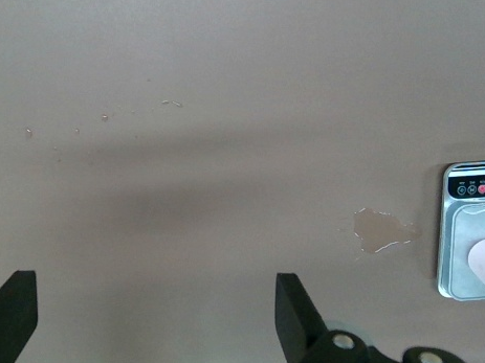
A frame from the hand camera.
Can you estimate how wide the small brown puddle located at (384, 229) actually is, in centimetres?
About 6.9 centimeters.
Guess how far the small brown puddle located at (384, 229) is from the lens. Answer in centimetres.
About 58.5 centimeters.
